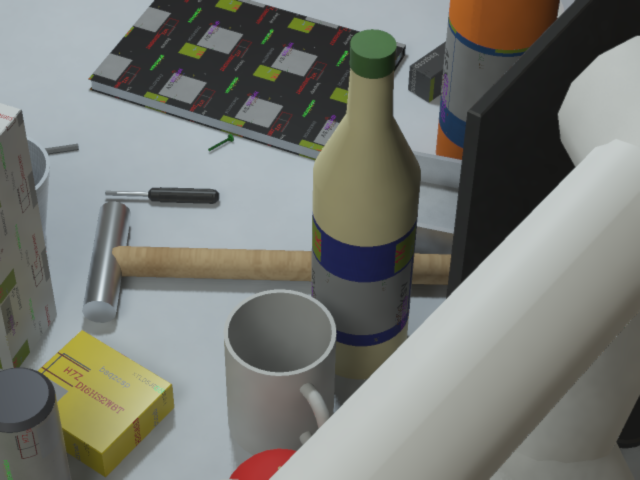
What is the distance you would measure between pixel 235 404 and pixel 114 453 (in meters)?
0.095

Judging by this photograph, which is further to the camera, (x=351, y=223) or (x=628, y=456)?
(x=628, y=456)

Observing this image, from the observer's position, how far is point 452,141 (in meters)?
1.301

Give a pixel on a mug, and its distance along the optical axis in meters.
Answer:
(279, 346), 1.143 meters

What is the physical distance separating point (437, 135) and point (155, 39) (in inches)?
11.56

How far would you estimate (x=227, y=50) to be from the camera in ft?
4.669

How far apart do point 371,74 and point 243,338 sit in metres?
0.243

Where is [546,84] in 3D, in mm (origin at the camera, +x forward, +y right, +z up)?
(830, 124, 85)

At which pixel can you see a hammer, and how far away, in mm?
(199, 264), 1224 mm

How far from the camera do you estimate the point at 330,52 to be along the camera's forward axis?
1.423 metres

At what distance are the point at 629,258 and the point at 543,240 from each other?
1.55 inches

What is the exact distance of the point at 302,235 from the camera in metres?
1.278

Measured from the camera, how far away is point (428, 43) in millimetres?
1456

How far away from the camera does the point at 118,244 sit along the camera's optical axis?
1236 millimetres

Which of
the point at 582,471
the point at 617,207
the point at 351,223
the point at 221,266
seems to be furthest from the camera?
the point at 221,266

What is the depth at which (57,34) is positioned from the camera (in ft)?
4.780

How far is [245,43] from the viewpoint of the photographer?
143.1 centimetres

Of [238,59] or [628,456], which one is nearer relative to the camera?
[628,456]

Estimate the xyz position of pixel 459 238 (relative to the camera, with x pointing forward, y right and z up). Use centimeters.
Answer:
(83.3, 7.7, 0.1)
